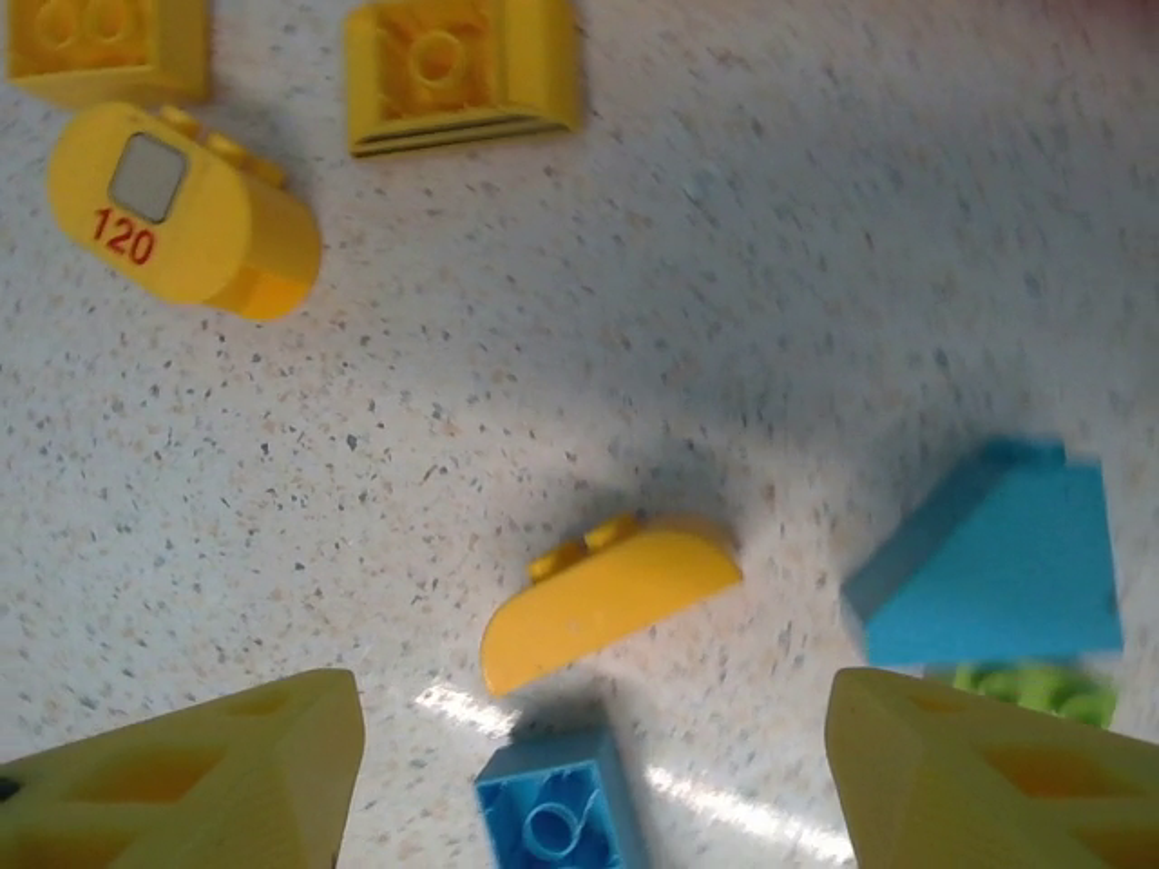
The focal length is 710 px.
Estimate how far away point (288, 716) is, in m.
0.076
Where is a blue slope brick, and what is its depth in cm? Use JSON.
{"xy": [987, 562], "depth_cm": 14.0}
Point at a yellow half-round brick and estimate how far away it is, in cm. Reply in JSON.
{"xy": [607, 603], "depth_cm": 15.5}
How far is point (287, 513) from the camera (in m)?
0.205
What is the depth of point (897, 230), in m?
0.171
